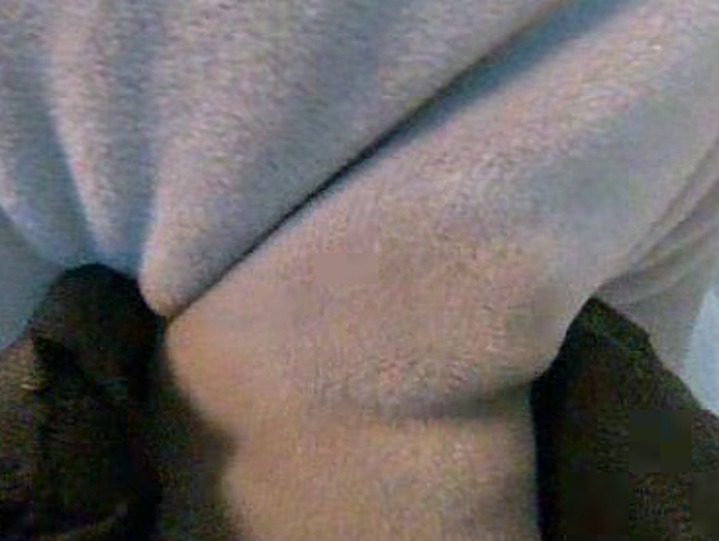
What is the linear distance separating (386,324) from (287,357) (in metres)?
0.010

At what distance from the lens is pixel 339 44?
6.4 cm

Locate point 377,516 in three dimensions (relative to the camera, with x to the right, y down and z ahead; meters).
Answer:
(0.001, 0.022, 0.072)

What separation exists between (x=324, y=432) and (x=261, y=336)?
1.1cm

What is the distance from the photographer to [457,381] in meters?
0.072

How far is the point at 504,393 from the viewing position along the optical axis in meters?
0.074

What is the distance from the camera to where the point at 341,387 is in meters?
0.073

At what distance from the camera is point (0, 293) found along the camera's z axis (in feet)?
0.278

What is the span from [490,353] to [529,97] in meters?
0.022

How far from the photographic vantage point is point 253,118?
66mm

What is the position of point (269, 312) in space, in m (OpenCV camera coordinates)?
(-0.009, 0.004, 0.075)

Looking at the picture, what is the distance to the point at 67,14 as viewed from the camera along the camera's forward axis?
0.200 ft

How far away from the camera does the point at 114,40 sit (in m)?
0.062

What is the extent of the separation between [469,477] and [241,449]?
0.82 inches

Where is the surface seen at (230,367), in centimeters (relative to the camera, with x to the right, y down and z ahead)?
(-1.3, 1.0, 7.7)

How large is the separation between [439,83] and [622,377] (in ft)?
0.103

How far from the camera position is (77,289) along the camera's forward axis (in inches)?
3.16
